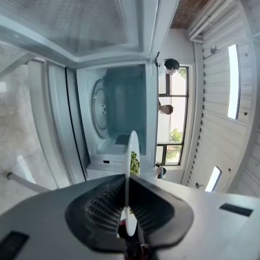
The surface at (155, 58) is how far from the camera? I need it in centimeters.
Close to 21.1 centimeters.
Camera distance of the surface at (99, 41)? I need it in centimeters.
About 15.1 centimeters.
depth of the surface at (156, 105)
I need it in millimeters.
257 millimeters from the camera.
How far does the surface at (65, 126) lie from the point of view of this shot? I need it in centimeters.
27.2 centimeters.
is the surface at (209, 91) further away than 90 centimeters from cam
yep
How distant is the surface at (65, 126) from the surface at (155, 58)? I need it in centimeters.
approx 30.3 centimeters
